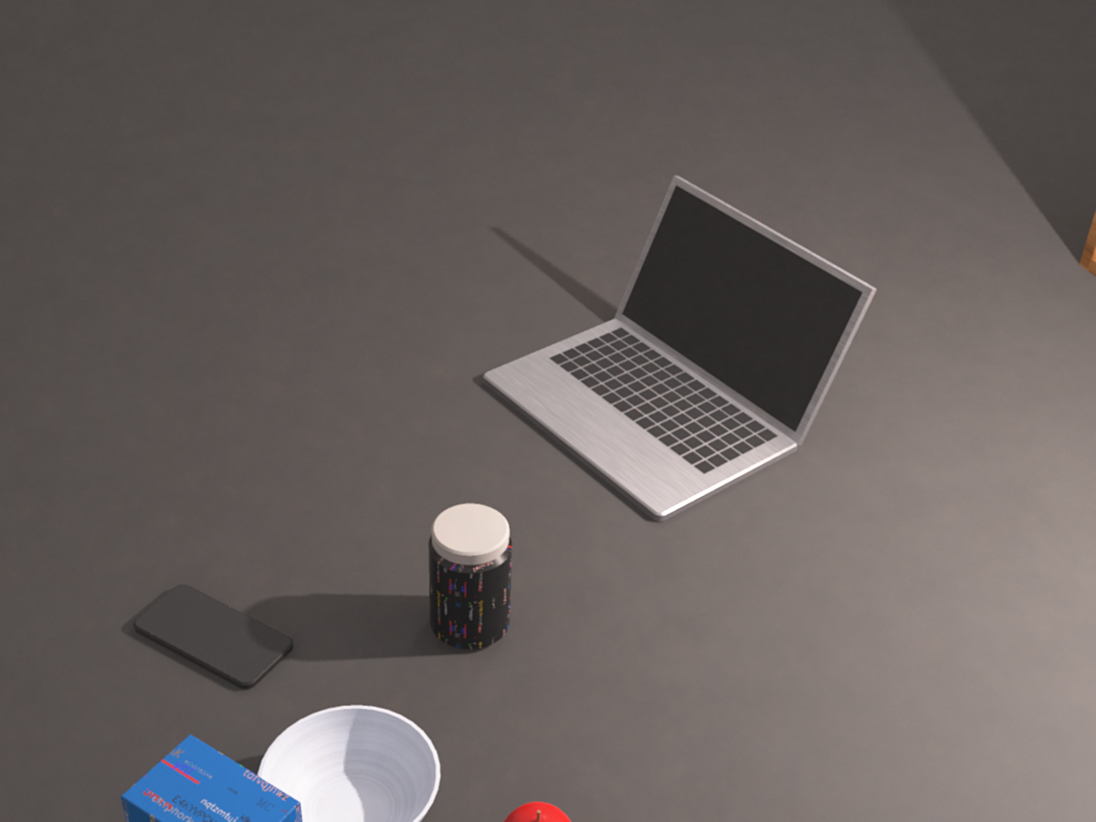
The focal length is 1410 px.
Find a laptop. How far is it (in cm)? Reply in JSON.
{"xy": [695, 358], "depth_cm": 163.7}
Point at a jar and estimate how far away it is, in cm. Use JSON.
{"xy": [469, 576], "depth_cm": 122.9}
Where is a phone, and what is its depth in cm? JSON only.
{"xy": [214, 636], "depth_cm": 128.2}
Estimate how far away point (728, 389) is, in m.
1.604
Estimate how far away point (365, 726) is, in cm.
117.4
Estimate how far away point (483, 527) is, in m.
1.245
